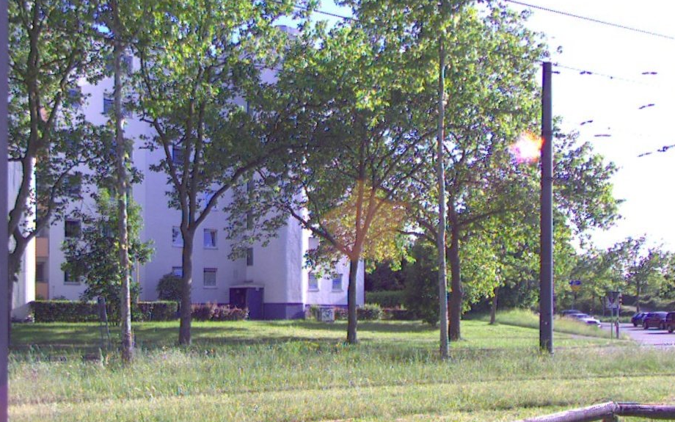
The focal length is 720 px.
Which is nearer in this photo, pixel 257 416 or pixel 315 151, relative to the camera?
pixel 257 416

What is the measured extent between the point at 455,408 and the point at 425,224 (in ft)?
93.5

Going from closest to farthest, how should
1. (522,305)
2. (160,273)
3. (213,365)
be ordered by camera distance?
1. (213,365)
2. (160,273)
3. (522,305)

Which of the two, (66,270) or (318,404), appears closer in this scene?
(318,404)

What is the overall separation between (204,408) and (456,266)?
3608 centimetres

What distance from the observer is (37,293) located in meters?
41.3

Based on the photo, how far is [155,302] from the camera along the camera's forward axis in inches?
1703

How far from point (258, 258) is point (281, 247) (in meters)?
2.18

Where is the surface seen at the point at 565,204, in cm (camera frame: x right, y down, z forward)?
(1110, -17, 3811)

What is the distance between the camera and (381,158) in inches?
1381

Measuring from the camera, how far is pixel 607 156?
3439 centimetres

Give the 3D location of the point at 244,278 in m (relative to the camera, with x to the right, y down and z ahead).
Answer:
(-6.65, 4.66, 51.26)

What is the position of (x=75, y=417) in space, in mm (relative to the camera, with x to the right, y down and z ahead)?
(-2977, 2250, 7731)

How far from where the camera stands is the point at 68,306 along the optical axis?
39.9 metres

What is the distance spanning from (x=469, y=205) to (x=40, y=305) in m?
23.4

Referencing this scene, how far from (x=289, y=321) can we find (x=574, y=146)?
17.4 m

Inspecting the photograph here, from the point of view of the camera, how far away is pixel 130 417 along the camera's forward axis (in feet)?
25.5

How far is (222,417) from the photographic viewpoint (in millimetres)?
8385

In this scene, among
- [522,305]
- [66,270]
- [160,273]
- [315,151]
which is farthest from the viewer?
[522,305]

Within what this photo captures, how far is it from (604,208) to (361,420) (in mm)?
28849

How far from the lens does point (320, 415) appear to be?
28.8ft

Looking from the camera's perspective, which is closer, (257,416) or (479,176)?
(257,416)

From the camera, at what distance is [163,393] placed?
10.5m
